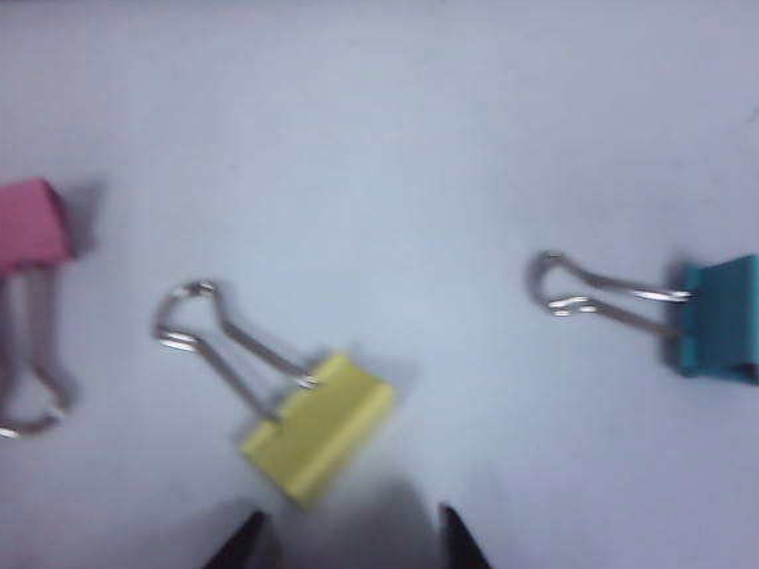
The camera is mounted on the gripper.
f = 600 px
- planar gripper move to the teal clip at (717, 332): 6.7 centimetres to the right; 1.7 centimetres up.
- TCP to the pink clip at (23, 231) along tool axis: 3.1 centimetres.
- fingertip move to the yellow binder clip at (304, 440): 0.9 centimetres to the left; 1.0 centimetres up; 1.0 centimetres forward.
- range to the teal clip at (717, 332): 11.5 centimetres.
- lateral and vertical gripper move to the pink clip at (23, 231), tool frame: 5.9 centimetres to the left; 3.8 centimetres up.
